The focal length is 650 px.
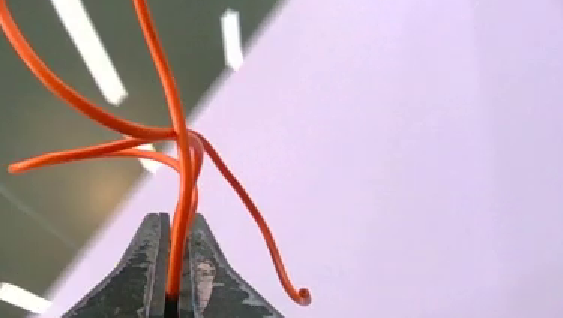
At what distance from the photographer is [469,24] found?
0.894m

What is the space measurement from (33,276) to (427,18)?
82.6cm

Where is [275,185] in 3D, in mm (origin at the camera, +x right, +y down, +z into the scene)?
(-11, 33, 824)

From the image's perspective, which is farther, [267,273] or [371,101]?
[371,101]

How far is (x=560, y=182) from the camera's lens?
2.701ft

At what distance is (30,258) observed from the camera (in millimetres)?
1182

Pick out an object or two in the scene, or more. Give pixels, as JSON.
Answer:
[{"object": "orange-red cable", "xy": [66, 90]}]

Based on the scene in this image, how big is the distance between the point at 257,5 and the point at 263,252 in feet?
2.383

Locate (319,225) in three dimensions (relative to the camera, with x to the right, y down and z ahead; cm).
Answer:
(4.2, 8.1, 80.7)

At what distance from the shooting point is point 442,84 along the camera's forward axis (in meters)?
0.867

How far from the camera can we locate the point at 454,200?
2.681ft

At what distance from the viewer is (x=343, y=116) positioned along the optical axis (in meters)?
0.855

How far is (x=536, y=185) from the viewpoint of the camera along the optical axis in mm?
822

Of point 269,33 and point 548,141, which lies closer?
point 548,141

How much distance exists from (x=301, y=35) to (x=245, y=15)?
0.499 meters

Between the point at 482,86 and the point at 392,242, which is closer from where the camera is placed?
the point at 392,242

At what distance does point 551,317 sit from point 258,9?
2.794 ft

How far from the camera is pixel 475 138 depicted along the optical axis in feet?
2.763
